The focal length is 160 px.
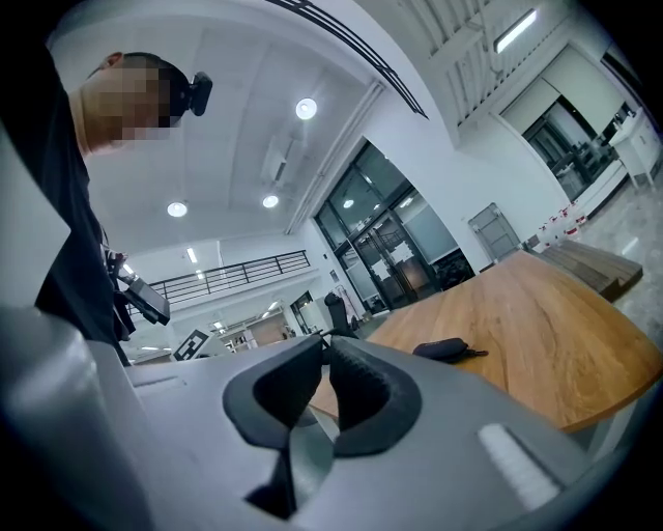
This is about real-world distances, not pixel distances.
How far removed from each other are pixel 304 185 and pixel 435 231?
3.85m

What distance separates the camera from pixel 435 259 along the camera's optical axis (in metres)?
3.09

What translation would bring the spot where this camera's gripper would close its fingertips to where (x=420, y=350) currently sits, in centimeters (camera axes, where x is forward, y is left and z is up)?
(27.9, -27.8, -20.8)

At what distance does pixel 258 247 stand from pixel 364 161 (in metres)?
4.23

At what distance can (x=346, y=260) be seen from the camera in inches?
199.39

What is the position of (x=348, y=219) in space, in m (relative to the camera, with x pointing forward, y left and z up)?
(4.690, -0.639, 1.273)

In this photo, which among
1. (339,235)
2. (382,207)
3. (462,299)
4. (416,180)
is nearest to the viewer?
(462,299)

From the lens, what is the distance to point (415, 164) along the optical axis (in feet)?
8.72

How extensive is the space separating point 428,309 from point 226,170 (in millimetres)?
4597

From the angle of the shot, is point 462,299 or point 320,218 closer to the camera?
point 462,299

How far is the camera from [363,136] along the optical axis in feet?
10.91

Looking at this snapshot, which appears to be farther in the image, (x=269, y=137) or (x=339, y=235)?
(x=339, y=235)

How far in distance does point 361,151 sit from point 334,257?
10.778 ft

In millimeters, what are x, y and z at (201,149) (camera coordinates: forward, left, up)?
(2423, 2741, 2415)

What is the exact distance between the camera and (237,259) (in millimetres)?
4523

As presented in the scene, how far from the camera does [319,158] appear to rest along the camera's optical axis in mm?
3985

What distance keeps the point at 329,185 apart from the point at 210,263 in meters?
4.41

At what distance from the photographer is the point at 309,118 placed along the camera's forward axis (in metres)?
2.85

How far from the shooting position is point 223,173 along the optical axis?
316.0 centimetres

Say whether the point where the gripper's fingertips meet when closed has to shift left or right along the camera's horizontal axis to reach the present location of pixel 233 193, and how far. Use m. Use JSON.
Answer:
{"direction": "left", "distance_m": 2.568}

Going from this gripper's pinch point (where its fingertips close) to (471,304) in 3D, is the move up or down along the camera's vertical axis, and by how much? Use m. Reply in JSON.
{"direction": "down", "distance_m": 0.124}

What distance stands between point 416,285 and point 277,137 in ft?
16.25

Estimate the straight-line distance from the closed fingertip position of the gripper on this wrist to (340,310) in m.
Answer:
1.95

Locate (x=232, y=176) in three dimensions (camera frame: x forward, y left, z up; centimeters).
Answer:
(337.2, 242.4, 214.6)

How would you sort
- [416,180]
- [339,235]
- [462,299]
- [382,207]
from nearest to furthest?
[462,299]
[416,180]
[382,207]
[339,235]

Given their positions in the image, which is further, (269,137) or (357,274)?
(357,274)

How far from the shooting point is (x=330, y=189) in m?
4.58
